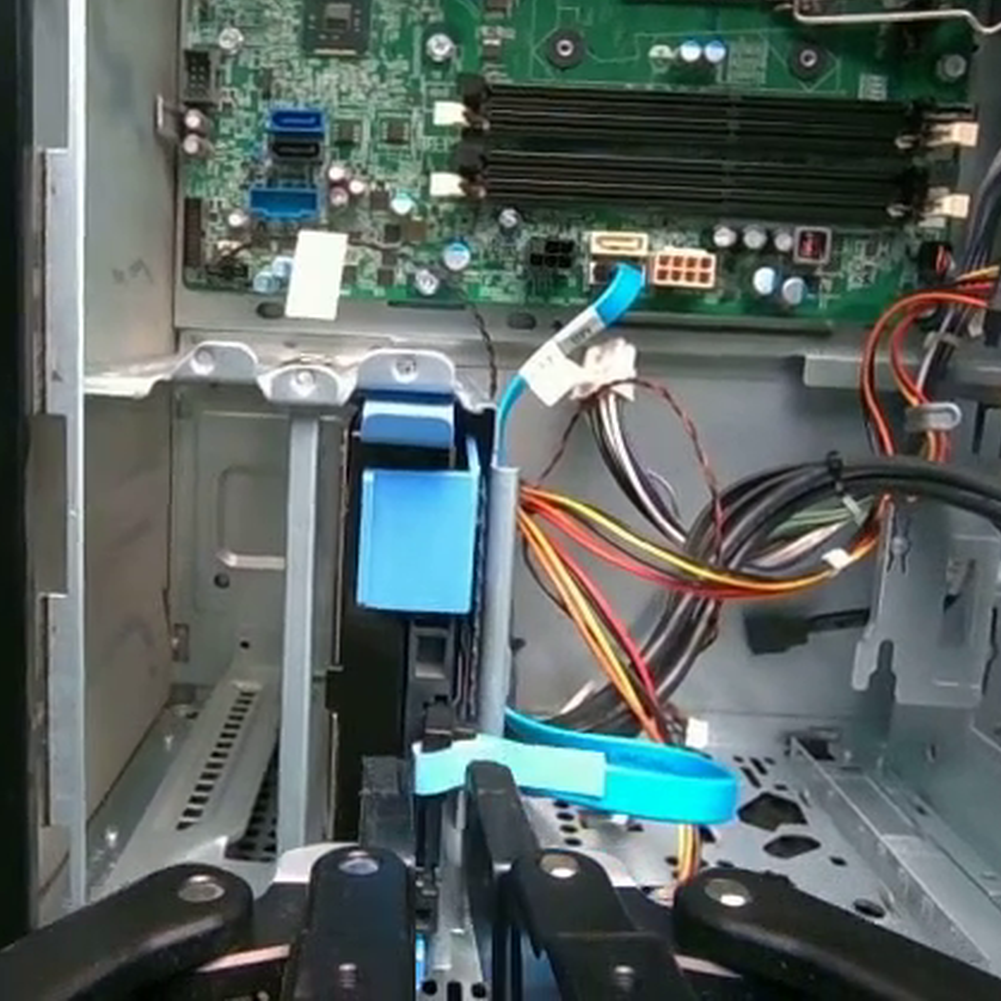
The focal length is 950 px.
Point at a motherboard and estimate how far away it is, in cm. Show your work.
Position in the image: (512, 75)
Edges: (180, 90), (966, 90)
Size in pixels = 966 - 180 = 786 px
Actual size ≈ 24.3 cm
Depth = focal length * actual size / size in pixels = 950 * 24.3 / 786 = 29.4 cm
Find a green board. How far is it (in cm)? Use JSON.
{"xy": [373, 80], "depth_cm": 29.6}
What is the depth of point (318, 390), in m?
0.168
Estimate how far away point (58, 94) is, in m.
0.154
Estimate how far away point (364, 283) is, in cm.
30.5
